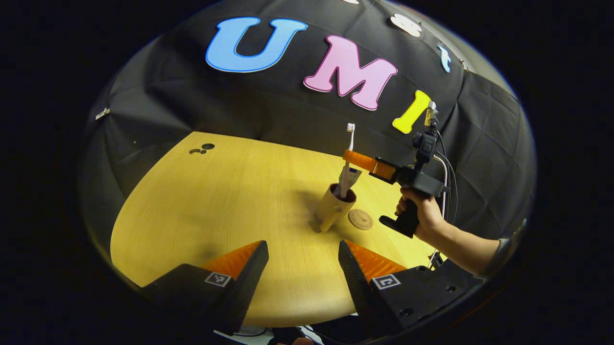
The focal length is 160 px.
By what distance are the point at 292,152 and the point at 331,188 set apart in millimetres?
368

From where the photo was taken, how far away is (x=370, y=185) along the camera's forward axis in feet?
2.184

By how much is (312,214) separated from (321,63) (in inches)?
22.61

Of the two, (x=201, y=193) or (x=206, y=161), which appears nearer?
(x=201, y=193)

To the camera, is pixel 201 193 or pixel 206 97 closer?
pixel 201 193

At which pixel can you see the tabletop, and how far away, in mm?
(201, 201), 304 mm

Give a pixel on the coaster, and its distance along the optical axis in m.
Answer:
(360, 219), 0.445 m

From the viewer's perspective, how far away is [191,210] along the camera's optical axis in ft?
0.890

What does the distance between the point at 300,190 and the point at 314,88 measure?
426 mm

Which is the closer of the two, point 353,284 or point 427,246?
point 353,284

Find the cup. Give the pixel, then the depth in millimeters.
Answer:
[332, 207], 334 millimeters

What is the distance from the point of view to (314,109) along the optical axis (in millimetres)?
566

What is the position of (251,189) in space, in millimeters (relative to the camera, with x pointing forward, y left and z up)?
(400, 152, -43)

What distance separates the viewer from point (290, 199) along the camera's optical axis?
422 millimetres

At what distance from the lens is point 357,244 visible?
0.355 meters

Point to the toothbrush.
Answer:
(352, 138)

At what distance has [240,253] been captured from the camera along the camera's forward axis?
0.355ft

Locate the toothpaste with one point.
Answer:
(346, 178)

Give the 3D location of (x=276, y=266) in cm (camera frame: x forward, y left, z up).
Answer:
(24.2, 5.8, -19.5)

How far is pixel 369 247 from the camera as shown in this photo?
1.158 ft

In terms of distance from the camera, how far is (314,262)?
0.274 meters

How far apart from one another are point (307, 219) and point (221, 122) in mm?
544
